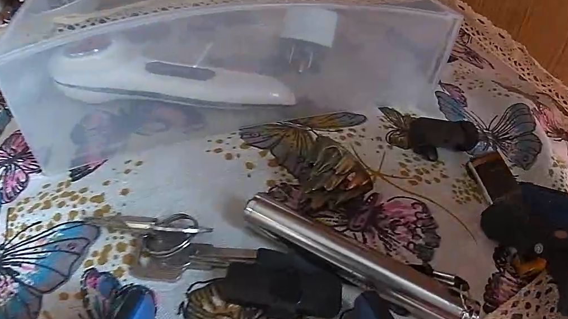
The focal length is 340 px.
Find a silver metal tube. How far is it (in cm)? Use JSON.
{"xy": [428, 299], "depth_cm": 11.5}
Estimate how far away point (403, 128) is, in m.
0.198
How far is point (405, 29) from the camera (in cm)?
16.0
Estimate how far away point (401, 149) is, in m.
0.186
